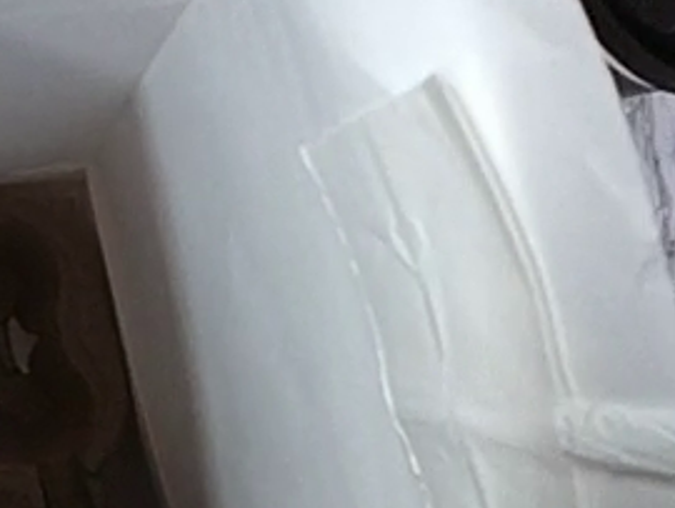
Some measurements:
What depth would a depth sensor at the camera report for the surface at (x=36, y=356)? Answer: I'd estimate 27.8 centimeters.
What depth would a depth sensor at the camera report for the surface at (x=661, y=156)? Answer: I'd estimate 42.4 centimeters.
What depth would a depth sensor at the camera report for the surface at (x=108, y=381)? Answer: I'd estimate 28.5 centimeters.
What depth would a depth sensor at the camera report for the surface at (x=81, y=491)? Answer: I'd estimate 27.7 centimeters.
